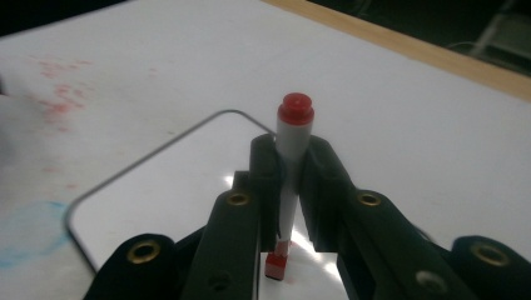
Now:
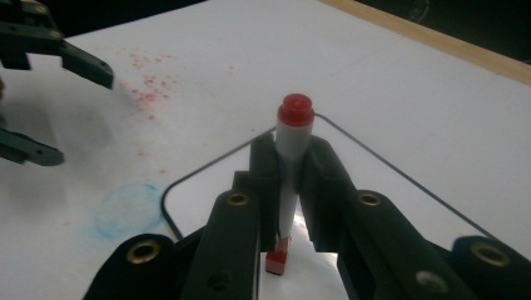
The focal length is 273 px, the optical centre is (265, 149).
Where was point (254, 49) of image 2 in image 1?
[178, 49]
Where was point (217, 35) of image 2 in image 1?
[139, 37]
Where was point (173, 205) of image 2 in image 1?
[80, 222]
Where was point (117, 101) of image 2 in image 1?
[23, 115]
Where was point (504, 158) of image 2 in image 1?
[410, 137]
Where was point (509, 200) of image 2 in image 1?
[411, 176]
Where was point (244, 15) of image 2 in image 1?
[170, 14]
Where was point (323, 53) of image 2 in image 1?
[248, 48]
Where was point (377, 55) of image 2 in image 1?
[301, 47]
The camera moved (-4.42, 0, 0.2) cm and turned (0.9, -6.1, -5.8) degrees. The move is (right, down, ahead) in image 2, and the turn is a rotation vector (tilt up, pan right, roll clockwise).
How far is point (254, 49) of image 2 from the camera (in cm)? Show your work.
Match in image 1: (178, 49)
Lens distortion: small
Corrected for the turn = (178, 49) rotated by (-0.9, 6.1, 5.8) degrees = (219, 50)
Disparity in x = 219 - 254 = -35 px
Pixels from centre = 219 - 265 = -46 px
Depth = (focal length · move right - pixels from centre · move ahead) / disparity = (273 · (-4.42) - (-46) · 0.2) / (-35) = (-1206.66 - (-9.2)) / (-35) = -1197.46 / (-35) = 34.2 cm
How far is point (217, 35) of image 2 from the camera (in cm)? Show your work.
Match in image 1: (139, 37)
Lens distortion: small
Corrected for the turn = (139, 37) rotated by (-0.9, 6.1, 5.8) degrees = (184, 36)
Disparity in x = 184 - 217 = -33 px
Pixels from centre = 184 - 265 = -81 px
Depth = (focal length · move right - pixels from centre · move ahead) / disparity = (273 · (-4.42) - (-81) · 0.2) / (-33) = (-1206.66 - (-16.2)) / (-33) = -1190.46 / (-33) = 36.1 cm
